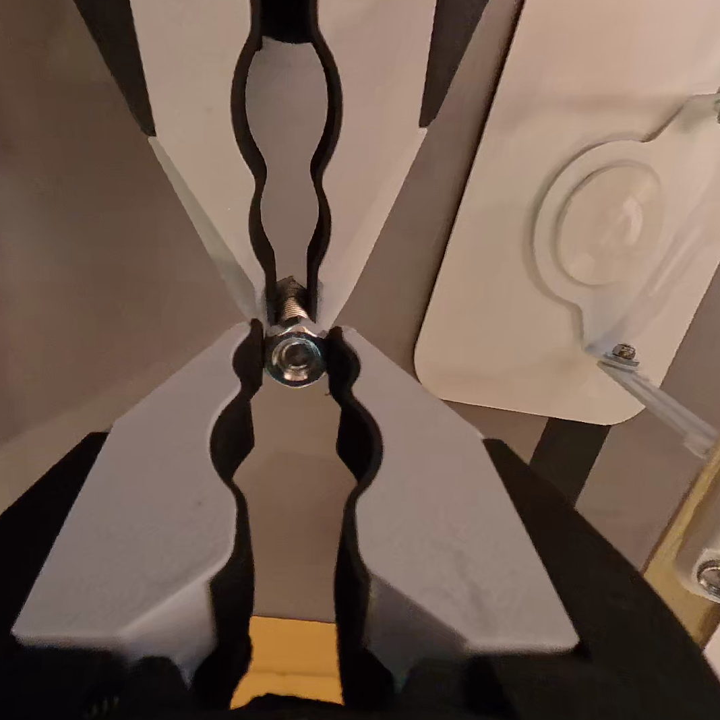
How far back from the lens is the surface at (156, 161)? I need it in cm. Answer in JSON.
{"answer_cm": 24.7}
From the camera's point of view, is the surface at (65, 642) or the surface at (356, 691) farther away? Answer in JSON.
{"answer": "surface at (356, 691)"}
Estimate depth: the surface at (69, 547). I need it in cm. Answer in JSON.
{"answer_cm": 6.8}
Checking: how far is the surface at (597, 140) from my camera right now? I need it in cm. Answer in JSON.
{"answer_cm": 30.4}
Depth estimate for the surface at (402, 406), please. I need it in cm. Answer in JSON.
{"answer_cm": 10.4}
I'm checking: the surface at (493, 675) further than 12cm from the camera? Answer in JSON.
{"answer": false}
